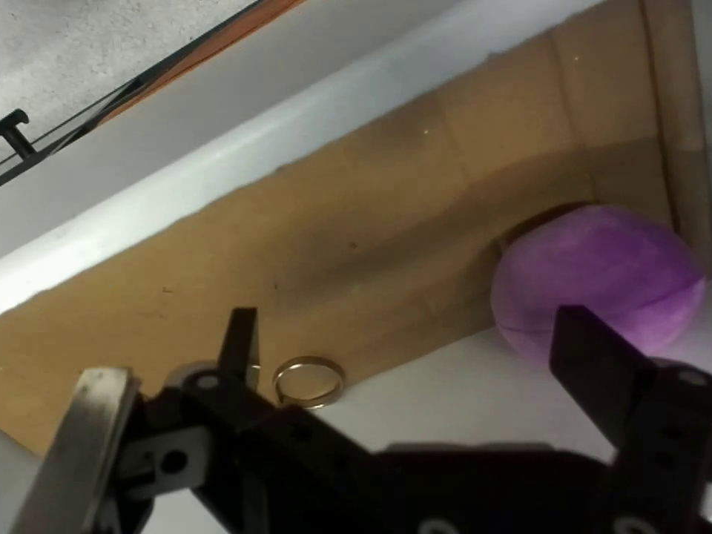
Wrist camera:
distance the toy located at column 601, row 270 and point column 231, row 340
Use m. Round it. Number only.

0.12

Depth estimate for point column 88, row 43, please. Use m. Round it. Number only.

0.67

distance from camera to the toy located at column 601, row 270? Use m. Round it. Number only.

0.19

